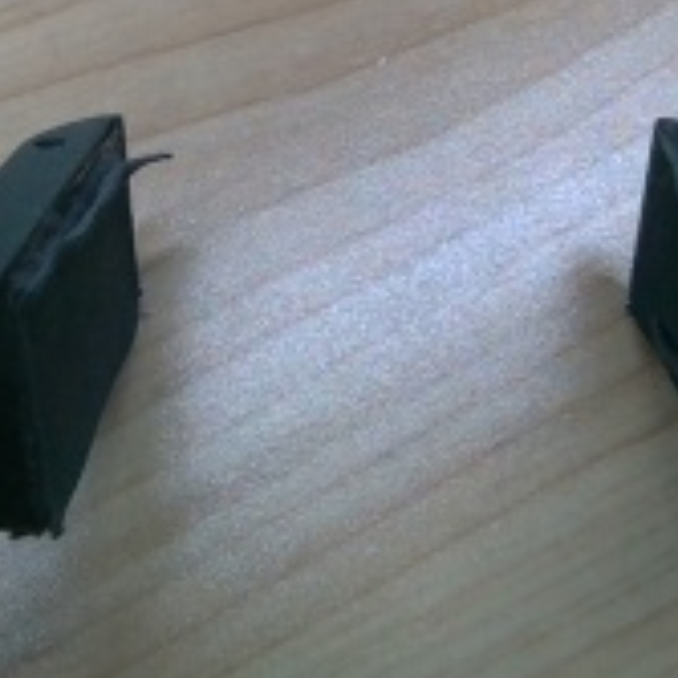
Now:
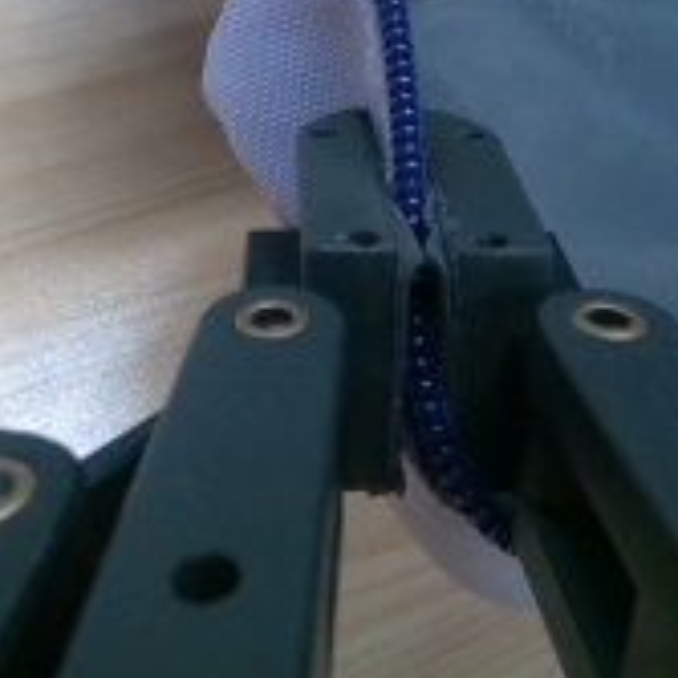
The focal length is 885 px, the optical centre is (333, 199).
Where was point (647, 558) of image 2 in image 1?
on the gripper
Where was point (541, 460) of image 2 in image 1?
on the gripper
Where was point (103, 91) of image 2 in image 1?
out of view
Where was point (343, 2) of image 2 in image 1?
out of view
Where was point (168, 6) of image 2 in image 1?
out of view
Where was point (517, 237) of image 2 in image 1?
on the gripper
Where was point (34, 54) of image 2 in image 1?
out of view
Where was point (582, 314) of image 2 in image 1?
on the gripper
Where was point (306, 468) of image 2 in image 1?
on the gripper
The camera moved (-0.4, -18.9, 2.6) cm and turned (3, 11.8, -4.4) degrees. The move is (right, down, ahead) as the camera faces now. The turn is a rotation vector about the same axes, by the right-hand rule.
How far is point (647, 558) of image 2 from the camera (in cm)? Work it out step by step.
Match in image 1: it moves with the camera, so can't triangulate
Estimated depth ≈ 5.7 cm
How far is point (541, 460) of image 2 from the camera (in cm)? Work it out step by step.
Match in image 1: it moves with the camera, so can't triangulate
Estimated depth ≈ 8.0 cm
